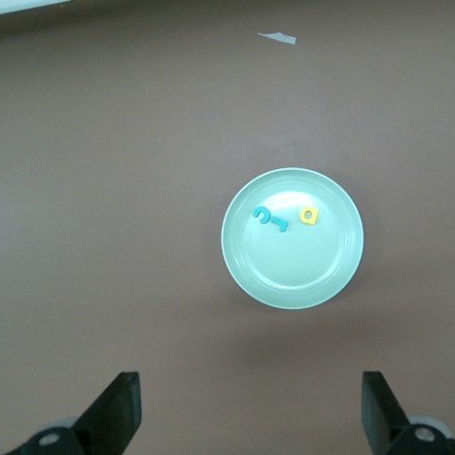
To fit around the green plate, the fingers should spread one hundred ninety-six millimetres.
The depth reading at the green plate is five hundred thirty-nine millimetres.
